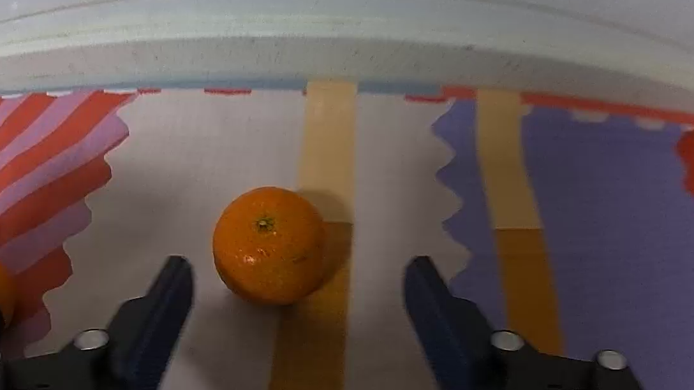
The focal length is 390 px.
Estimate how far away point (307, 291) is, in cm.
13.0
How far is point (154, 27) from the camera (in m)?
0.195
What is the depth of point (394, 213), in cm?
16.1
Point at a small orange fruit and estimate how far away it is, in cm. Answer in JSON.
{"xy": [269, 236], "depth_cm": 12.2}
